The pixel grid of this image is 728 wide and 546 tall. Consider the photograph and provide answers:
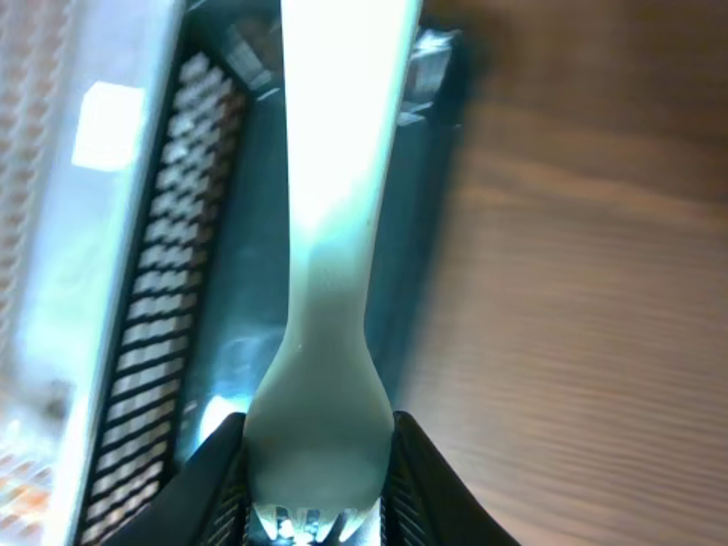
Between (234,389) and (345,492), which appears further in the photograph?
(234,389)

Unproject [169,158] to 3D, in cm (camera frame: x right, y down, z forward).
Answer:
(-8.4, -4.9, 20.4)

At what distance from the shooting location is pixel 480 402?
27.4cm

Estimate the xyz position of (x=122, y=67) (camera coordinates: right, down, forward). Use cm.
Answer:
(-14.6, -12.5, 28.3)

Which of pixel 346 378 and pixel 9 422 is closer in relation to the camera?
pixel 346 378

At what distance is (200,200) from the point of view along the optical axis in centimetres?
24.1

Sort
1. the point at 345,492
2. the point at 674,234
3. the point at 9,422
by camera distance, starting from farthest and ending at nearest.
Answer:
the point at 9,422, the point at 674,234, the point at 345,492

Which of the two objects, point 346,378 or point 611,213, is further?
point 611,213

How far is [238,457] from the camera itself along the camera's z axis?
0.251 feet

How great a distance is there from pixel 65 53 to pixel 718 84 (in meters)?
0.360

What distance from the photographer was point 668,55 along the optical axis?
263 mm

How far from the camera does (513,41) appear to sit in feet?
0.879

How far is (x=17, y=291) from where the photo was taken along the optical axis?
0.284m

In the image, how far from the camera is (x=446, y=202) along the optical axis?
27.2cm

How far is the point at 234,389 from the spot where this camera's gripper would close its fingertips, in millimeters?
196

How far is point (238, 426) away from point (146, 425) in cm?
19.1

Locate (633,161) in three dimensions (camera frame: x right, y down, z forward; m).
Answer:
(0.137, -0.057, 0.265)

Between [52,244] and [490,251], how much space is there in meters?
0.263

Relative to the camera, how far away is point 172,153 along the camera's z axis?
0.206 m

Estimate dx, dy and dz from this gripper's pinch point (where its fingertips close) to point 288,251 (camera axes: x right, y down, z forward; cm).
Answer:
(-3.2, -4.7, 17.8)

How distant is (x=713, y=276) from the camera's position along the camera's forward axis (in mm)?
264

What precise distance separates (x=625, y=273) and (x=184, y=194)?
22.6cm

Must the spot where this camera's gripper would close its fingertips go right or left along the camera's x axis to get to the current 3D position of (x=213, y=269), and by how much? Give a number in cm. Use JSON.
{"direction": "left", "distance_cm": 7.5}

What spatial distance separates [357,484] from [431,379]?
199 millimetres

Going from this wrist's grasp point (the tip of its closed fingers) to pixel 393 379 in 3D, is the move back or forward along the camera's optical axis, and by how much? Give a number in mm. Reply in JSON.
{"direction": "forward", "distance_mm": 182}

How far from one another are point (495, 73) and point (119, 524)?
305mm

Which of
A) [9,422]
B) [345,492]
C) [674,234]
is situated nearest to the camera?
[345,492]
